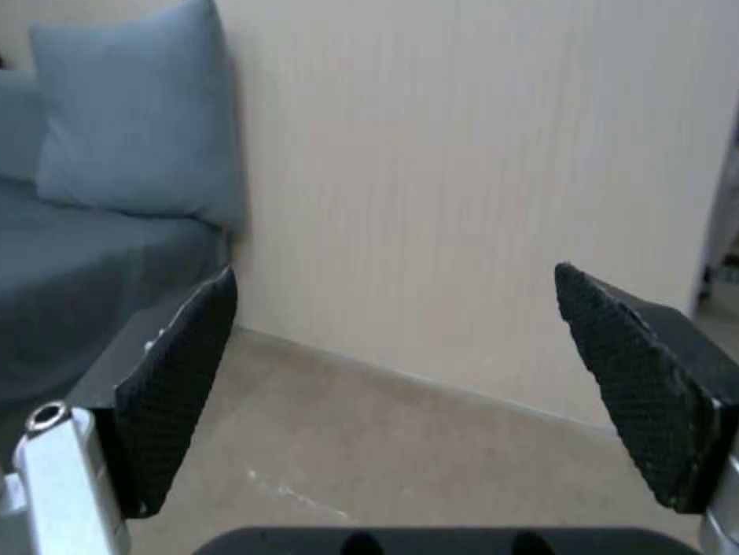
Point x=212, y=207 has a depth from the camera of 1.080 m.
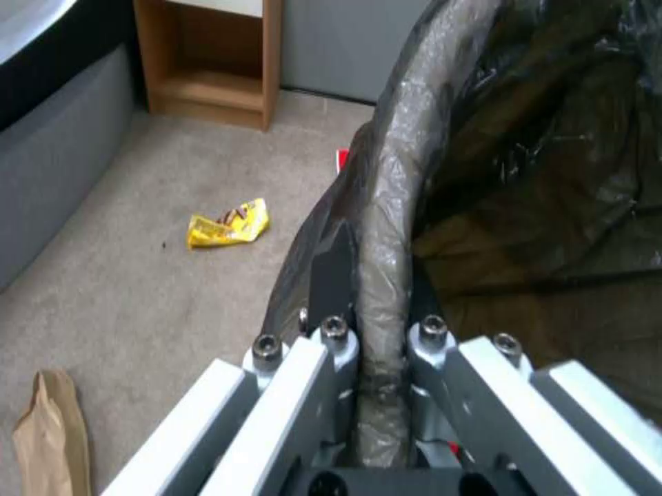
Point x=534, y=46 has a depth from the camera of 0.167 m.
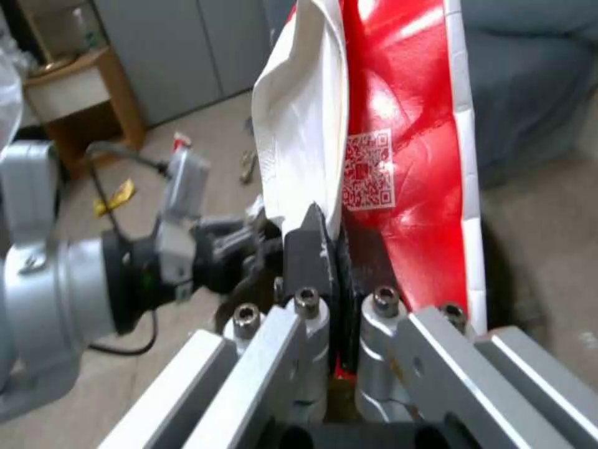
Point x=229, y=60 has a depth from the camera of 1.989 m.
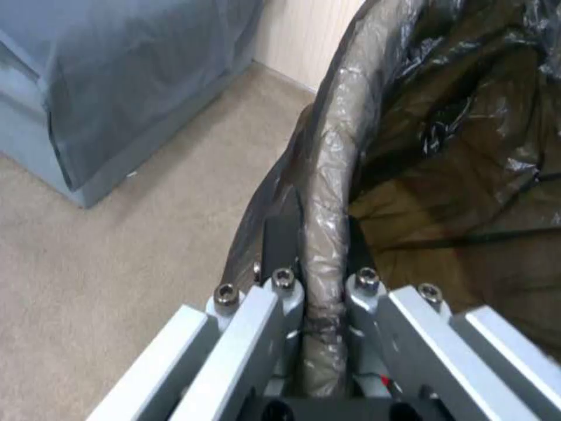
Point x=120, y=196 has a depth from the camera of 0.644 m.
